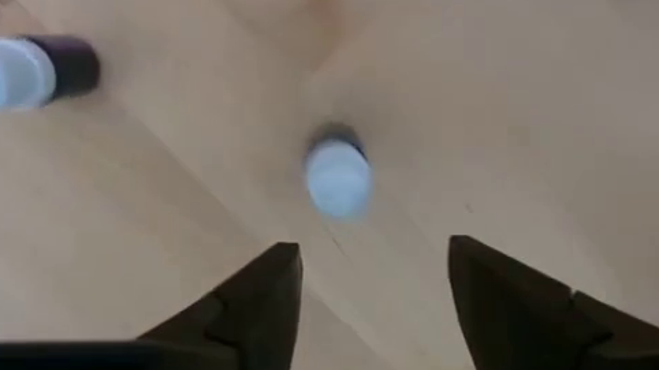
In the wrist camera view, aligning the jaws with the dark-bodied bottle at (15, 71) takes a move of 4 inches left and 2 inches up.
